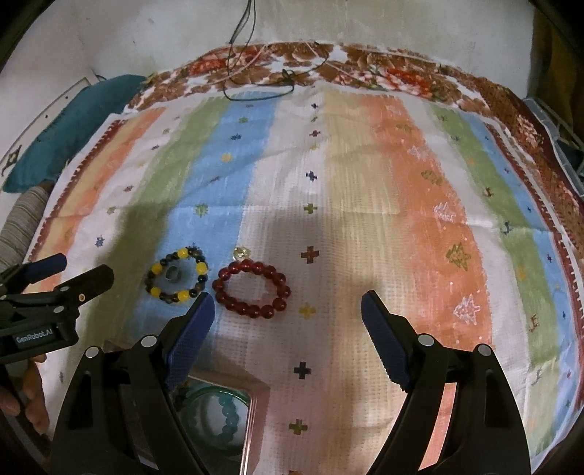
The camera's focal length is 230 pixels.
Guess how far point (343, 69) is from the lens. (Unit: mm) 510
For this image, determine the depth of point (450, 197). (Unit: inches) 10.6
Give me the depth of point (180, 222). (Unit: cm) 27.1
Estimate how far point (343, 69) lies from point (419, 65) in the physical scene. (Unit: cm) 30.6
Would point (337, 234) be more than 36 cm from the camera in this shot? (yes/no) no
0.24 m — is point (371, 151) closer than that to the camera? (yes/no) no
